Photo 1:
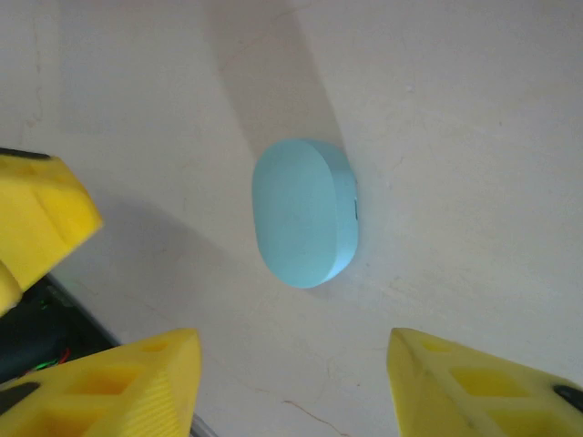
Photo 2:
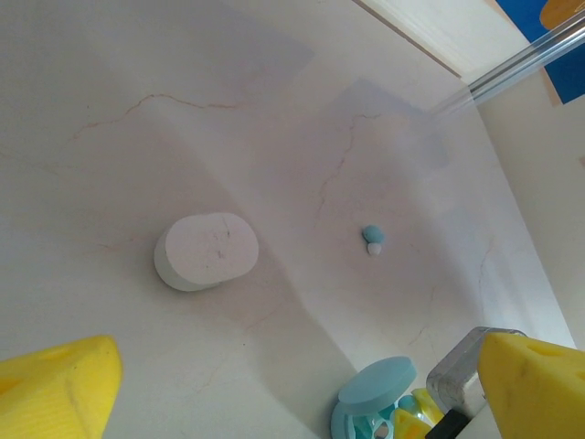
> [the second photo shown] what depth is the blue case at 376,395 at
0.207 meters
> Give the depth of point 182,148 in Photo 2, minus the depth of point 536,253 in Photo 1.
0.128 meters
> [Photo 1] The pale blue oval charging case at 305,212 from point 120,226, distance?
0.186 meters
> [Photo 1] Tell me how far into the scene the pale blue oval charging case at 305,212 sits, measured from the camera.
0.134 meters
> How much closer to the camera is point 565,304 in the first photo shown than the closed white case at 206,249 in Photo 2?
0.082 meters
